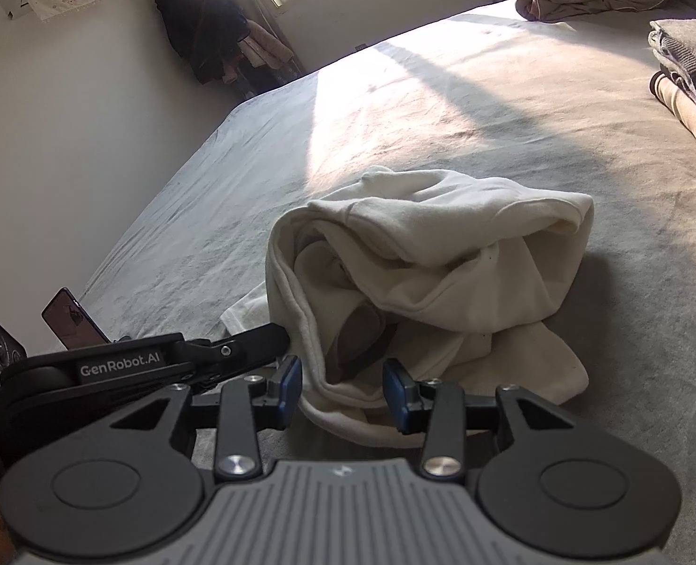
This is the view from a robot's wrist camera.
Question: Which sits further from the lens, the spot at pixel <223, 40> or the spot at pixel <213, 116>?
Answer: spot at pixel <213, 116>

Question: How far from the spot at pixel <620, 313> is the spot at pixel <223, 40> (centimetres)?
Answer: 260.0

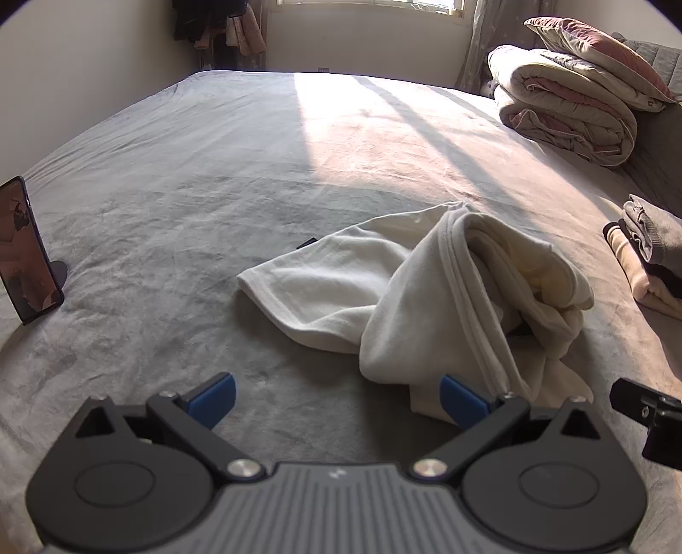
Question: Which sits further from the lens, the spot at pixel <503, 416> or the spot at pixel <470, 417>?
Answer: spot at pixel <470, 417>

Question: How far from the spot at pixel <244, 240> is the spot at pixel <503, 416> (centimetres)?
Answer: 31.5

